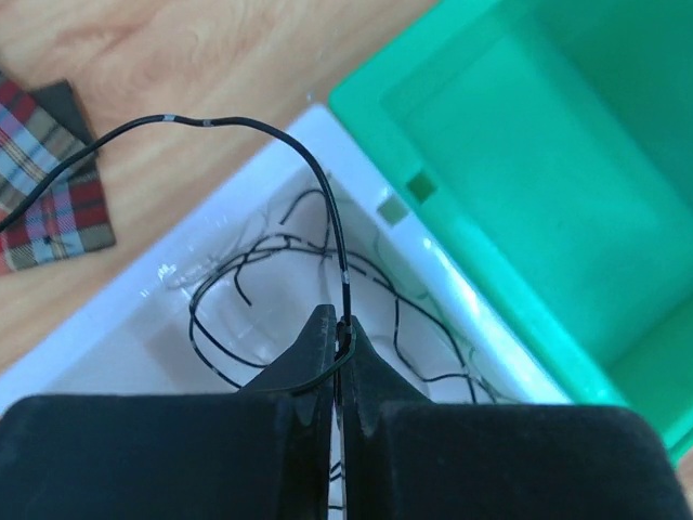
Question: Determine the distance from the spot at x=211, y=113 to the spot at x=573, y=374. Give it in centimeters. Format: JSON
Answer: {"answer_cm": 16.9}

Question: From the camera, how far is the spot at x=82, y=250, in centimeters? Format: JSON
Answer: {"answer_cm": 19.5}

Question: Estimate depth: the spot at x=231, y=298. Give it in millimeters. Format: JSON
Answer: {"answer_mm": 197}

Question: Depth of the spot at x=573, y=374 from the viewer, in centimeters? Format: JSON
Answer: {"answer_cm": 12.8}

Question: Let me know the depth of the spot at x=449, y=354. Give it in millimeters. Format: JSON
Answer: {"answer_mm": 201}

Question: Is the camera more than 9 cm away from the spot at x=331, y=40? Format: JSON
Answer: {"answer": true}

